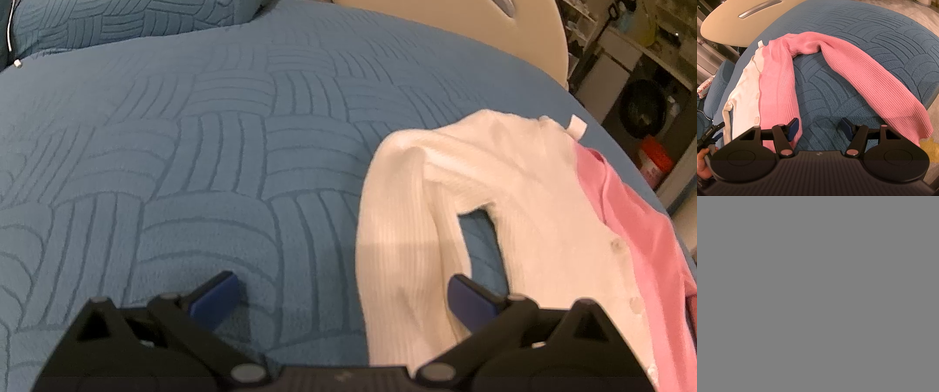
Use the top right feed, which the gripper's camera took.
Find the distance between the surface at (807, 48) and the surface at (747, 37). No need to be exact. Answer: 1.04 meters
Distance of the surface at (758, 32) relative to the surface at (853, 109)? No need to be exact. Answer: 1.16 meters
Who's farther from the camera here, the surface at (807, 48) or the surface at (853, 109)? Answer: the surface at (807, 48)
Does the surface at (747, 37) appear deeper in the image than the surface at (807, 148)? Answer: yes
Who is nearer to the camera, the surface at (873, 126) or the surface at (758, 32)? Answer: the surface at (873, 126)
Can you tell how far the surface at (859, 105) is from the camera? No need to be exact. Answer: 0.16 meters
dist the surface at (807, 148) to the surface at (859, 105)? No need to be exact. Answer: 0.10 meters
